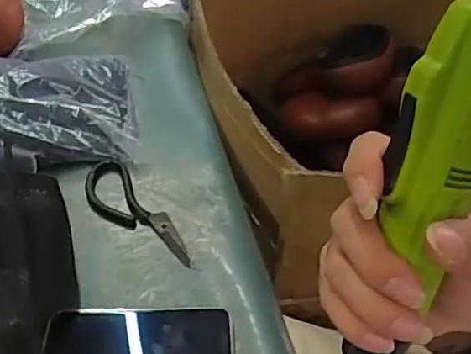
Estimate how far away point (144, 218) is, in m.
0.571
